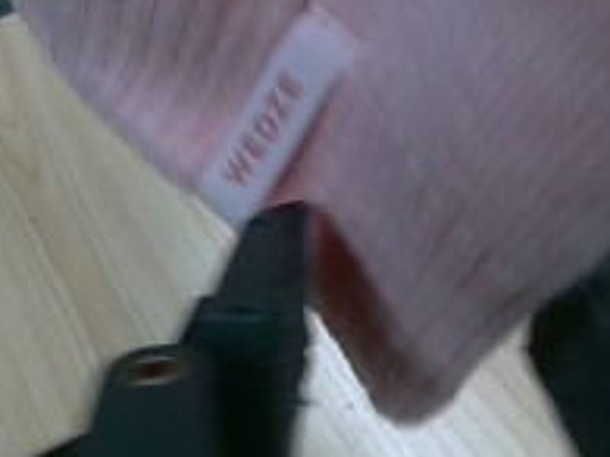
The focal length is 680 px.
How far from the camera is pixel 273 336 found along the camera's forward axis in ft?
0.250

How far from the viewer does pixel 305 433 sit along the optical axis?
0.266 metres

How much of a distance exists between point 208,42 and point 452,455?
187 millimetres

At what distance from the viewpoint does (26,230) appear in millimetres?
338

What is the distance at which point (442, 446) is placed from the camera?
0.844ft

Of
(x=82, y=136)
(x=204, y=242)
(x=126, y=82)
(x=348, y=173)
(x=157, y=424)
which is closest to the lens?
(x=157, y=424)

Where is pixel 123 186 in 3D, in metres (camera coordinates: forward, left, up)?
(0.347, 0.089, 0.021)

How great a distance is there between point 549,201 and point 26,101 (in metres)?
0.356

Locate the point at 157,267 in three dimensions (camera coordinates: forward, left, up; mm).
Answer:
(318, 66, -18)

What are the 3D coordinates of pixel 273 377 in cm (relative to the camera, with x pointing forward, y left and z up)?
(7.6, 0.3, -1.6)

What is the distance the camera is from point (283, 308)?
7.9 cm

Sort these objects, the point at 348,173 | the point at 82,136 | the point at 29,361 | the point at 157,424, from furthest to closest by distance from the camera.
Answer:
the point at 82,136, the point at 29,361, the point at 348,173, the point at 157,424

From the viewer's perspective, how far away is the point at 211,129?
14.2cm

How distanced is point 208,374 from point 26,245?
0.286 metres

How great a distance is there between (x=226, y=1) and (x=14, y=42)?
341mm

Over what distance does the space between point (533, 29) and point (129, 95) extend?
8.9 centimetres

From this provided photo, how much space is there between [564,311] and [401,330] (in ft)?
0.138

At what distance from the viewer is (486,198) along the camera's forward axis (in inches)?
4.03

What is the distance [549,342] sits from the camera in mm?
89

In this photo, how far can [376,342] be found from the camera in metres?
0.128

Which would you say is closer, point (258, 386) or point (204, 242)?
point (258, 386)

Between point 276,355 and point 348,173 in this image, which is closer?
point 276,355

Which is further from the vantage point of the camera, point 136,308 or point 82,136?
point 82,136
